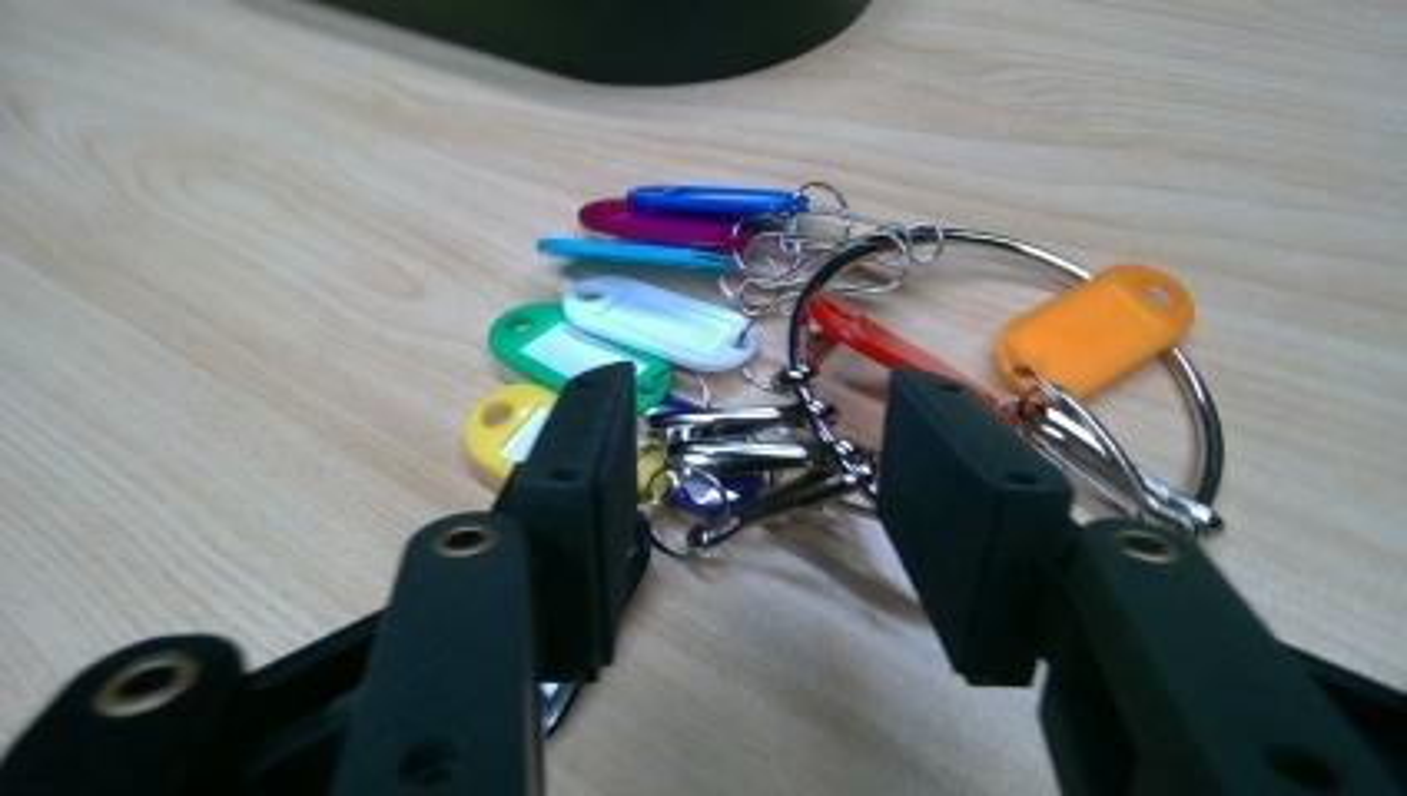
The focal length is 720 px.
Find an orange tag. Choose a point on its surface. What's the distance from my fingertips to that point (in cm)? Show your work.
Where the fingertips would meet: pixel (759, 439), depth ≈ 11.2 cm
Orange tag: pixel (1116, 320), depth ≈ 15.2 cm
Forward = object depth - fingertip depth = 15.2 - 11.2 = 4.0 cm
Right of the fingertips ≈ 7.9 cm
Down from the fingertips ≈ -2.3 cm
Total distance = √(forward² + right² + down²) = √(4.0² + 7.9² + (-2.3)²) = 9.1 cm
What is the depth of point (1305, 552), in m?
0.13
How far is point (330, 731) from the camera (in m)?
0.06
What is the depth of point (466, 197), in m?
0.20
